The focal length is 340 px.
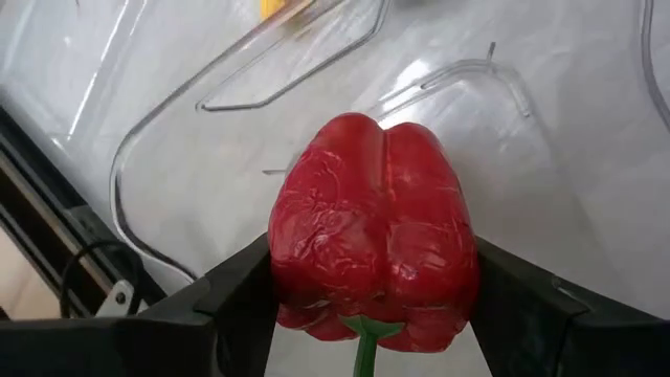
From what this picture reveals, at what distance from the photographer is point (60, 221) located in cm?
30.4

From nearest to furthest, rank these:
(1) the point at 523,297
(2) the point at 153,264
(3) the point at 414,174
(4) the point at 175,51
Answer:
(1) the point at 523,297, (3) the point at 414,174, (4) the point at 175,51, (2) the point at 153,264

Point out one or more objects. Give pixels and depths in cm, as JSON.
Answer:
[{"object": "red pepper", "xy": [374, 230], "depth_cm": 8.2}]

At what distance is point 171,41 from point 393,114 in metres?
0.18

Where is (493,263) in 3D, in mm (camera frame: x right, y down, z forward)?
(38, 17, 82)

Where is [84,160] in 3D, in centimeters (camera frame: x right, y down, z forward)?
(-22.7, -2.8, 30.0)

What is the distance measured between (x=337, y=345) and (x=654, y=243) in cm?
19.2

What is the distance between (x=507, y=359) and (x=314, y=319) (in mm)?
49

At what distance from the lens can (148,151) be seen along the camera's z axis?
0.897 ft

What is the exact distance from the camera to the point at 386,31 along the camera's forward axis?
20.1cm

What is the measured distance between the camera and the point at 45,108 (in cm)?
30.8

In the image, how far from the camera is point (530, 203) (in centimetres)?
18.7

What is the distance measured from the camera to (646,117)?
0.543ft

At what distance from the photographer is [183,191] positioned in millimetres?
266

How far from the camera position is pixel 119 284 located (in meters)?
0.28

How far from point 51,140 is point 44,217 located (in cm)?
7.1

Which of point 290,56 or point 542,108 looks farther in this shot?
point 290,56

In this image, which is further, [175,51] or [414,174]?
[175,51]
